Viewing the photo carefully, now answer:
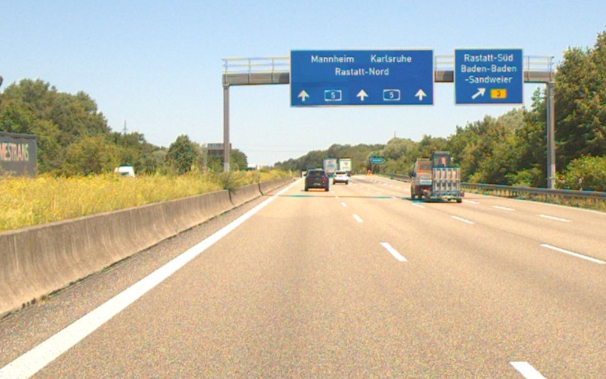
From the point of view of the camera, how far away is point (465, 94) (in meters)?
76.4

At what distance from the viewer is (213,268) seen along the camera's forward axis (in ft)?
62.9

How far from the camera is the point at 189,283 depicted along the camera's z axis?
1677cm

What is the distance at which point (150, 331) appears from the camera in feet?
38.1

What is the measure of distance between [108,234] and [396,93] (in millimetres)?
57810

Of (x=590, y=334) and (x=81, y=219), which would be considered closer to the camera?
(x=590, y=334)

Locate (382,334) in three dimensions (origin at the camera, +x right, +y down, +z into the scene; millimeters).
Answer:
(771, 1335, 11566)

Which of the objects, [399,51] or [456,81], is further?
[399,51]

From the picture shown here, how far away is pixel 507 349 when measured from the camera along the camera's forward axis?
1061cm

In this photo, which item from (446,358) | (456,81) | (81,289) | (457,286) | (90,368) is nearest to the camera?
(90,368)

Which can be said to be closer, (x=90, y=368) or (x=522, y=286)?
(x=90, y=368)

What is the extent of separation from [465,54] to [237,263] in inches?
2289

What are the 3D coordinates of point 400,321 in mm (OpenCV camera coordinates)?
(1046, 1344, 12725)

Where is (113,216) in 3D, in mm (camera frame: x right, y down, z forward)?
(-3223, 431, 20559)

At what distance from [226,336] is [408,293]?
4.92 meters

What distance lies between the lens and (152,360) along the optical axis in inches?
387

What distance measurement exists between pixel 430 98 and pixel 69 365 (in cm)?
6794

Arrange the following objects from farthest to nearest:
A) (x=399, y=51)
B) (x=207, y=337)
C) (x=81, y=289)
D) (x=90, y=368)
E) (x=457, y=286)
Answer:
(x=399, y=51), (x=457, y=286), (x=81, y=289), (x=207, y=337), (x=90, y=368)

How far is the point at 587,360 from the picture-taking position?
996 centimetres

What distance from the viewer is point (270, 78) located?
7679cm

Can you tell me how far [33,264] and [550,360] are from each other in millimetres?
6834

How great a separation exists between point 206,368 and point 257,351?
35.6 inches

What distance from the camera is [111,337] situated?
11203 mm
